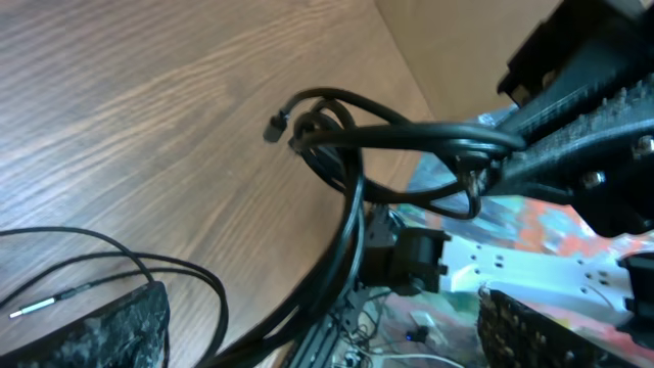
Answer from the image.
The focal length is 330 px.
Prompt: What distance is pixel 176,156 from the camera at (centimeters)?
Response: 38.9 cm, roughly.

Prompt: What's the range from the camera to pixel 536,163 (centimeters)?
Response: Approximately 11.2 cm.

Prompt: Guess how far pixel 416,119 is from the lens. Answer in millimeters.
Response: Its depth is about 848 mm.

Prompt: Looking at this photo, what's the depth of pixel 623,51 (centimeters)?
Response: The depth is 11.8 cm.

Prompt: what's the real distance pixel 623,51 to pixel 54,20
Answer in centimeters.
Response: Roughly 44.9 cm.

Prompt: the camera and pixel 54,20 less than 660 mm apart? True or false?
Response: true

